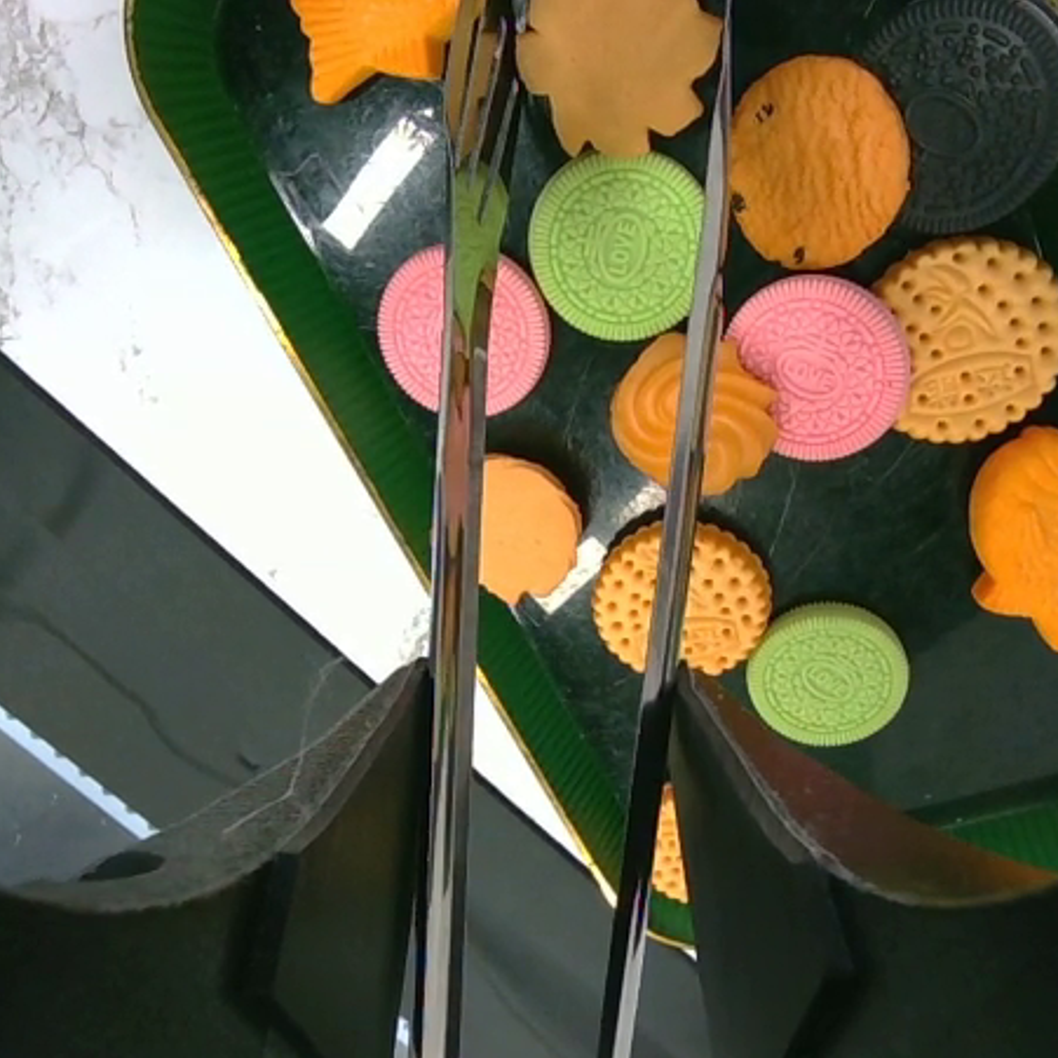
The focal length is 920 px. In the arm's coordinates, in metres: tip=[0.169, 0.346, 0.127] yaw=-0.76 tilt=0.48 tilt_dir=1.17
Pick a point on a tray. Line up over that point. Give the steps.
Tray: at (1049, 758)
Spot straight below the gripper: (622, 473)
Error right in the image ≈ 0.128 m
Error up in the image ≈ -0.082 m
Image right, in the arm's axes = (cos(yaw), sin(yaw)) = (cos(-0.76), sin(-0.76)) = (0.725, -0.689)
Image up, in the arm's axes = (-sin(yaw), cos(yaw)) = (0.689, 0.725)
Move = error right · image right + error up · image up = 0.128 · (0.725, -0.689) + (-0.082) · (0.689, 0.725) = (0.036, -0.148) m
Target = tip + move = (0.169, 0.346) + (0.036, -0.148) = (0.205, 0.198) m
Distance to move = √(0.036² + (-0.148)²) = 0.152 m
Lined up before moving (within 0.02 m)? 0.152 ≥ 0.02, so no
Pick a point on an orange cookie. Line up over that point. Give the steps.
Orange cookie: at (822, 156)
Spot straight below the gripper: (622, 473)
Error right in the image ≈ 0.043 m
Error up in the image ≈ 0.080 m
Image right, in the arm's axes = (cos(yaw), sin(yaw)) = (cos(-0.76), sin(-0.76)) = (0.725, -0.689)
Image up, in the arm's axes = (-sin(yaw), cos(yaw)) = (0.689, 0.725)
Move = error right · image right + error up · image up = 0.043 · (0.725, -0.689) + 0.080 · (0.689, 0.725) = (0.086, 0.028) m
Target = tip + move = (0.169, 0.346) + (0.086, 0.028) = (0.255, 0.374) m
Distance to move = √(0.086² + 0.028²) = 0.090 m
Lined up before moving (within 0.02 m)? 0.090 ≥ 0.02, so no
